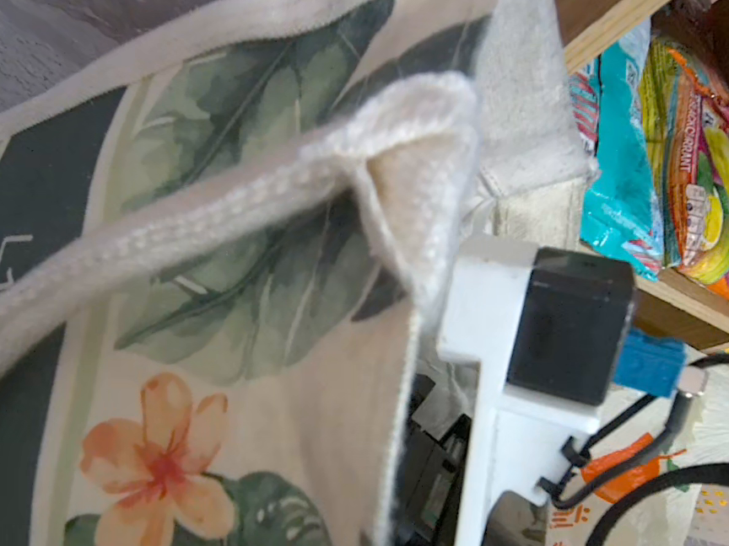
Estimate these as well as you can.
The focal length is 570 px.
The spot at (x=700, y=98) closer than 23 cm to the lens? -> no
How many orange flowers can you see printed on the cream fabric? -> One flower
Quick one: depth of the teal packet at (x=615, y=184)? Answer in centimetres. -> 27.6
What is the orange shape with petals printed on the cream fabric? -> A flower
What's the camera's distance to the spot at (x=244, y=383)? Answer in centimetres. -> 10.6
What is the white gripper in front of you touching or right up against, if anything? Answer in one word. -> Bag
